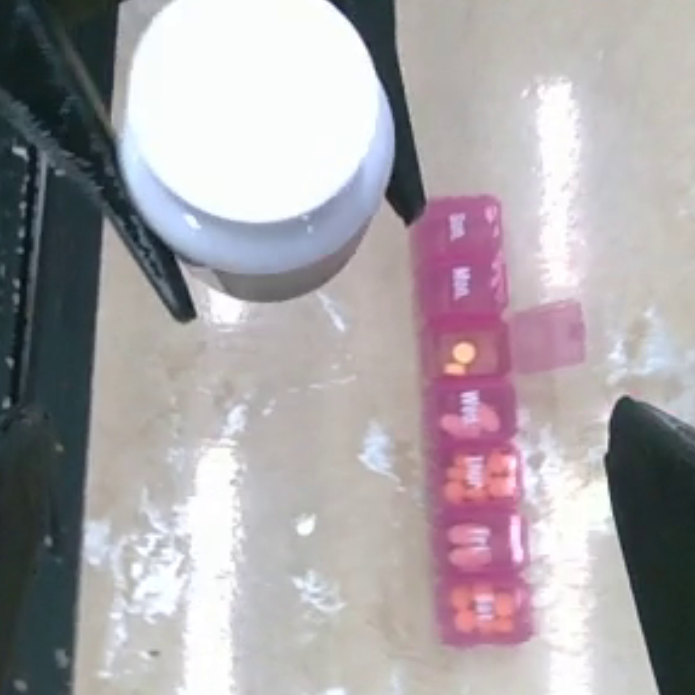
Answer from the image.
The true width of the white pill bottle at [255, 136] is 4.8 cm.
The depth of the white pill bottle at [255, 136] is 14.5 cm.
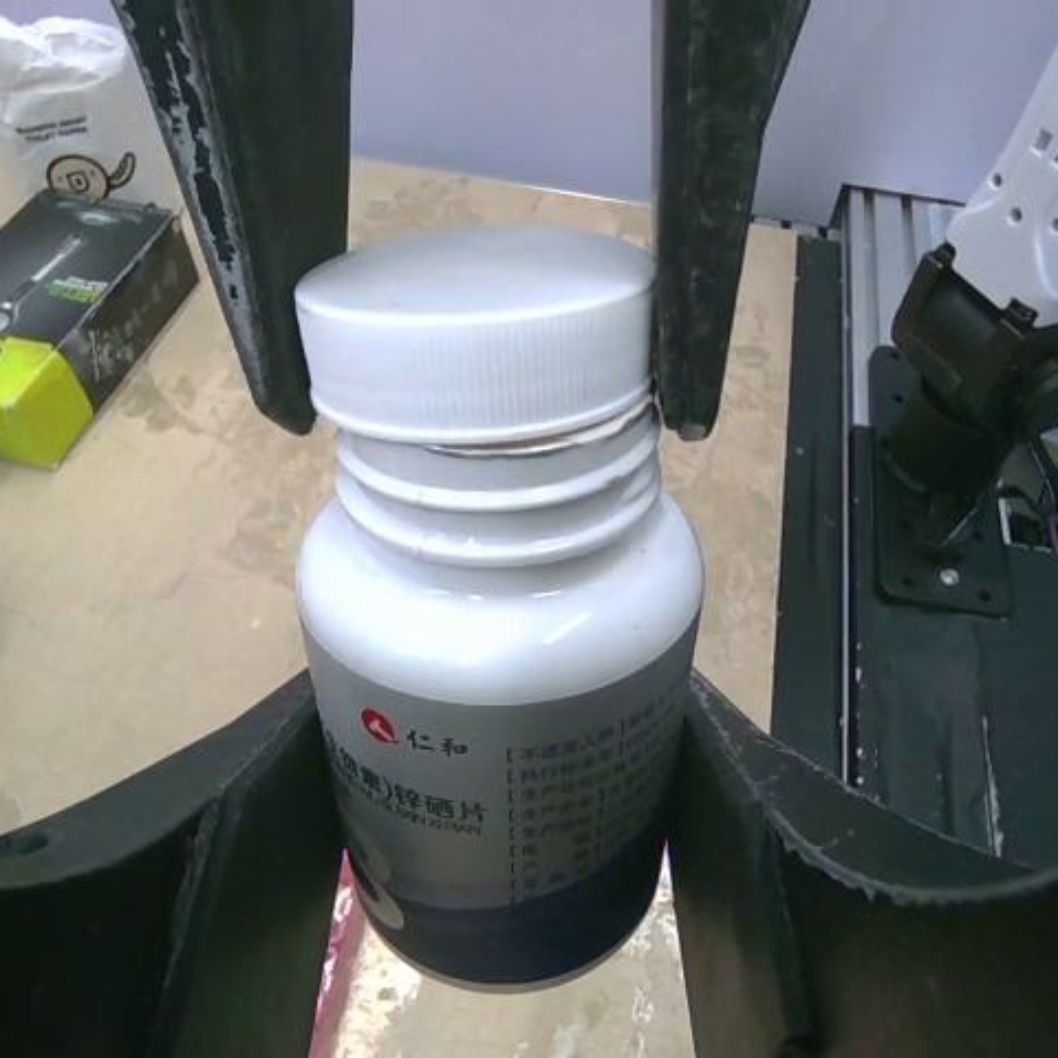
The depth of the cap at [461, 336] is 7.6 cm.
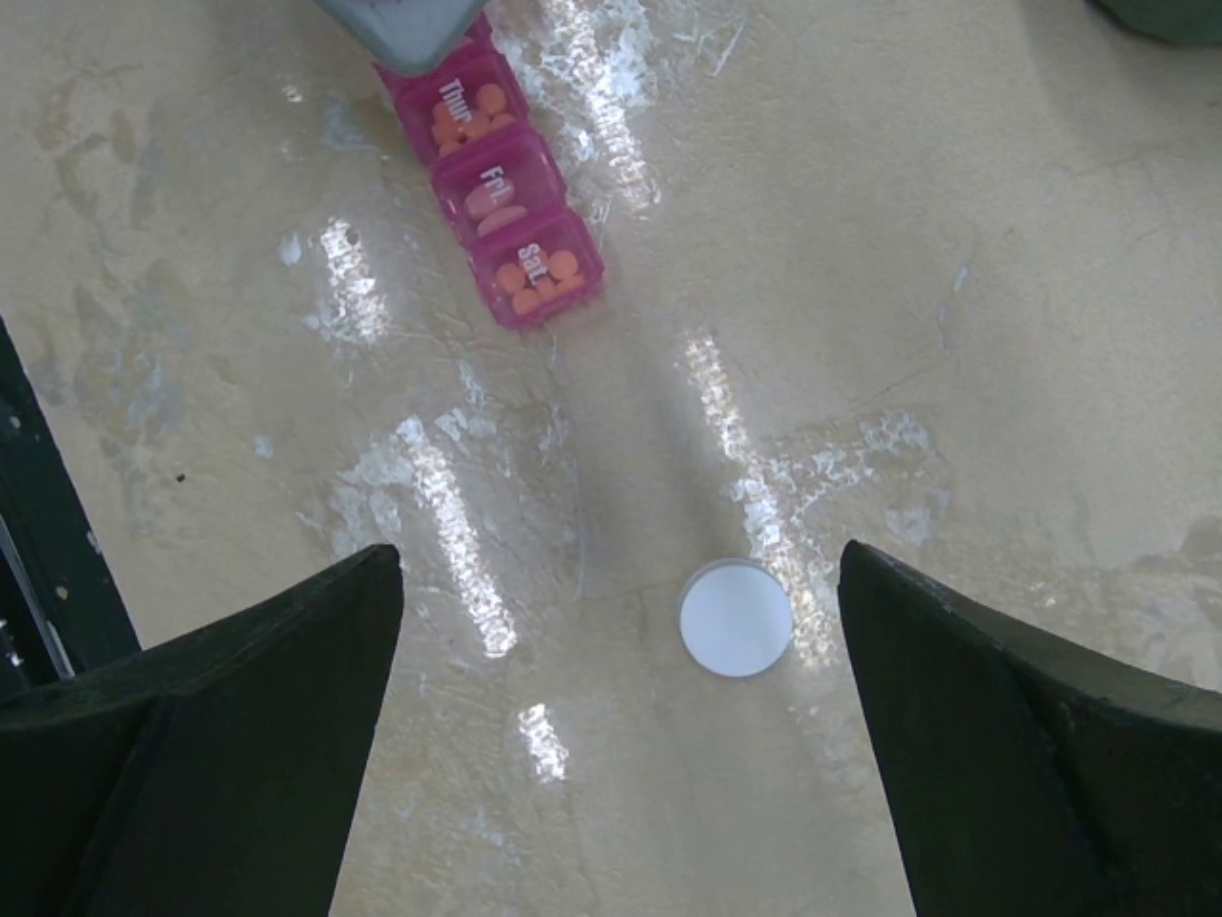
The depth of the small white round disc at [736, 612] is 25.6 cm.
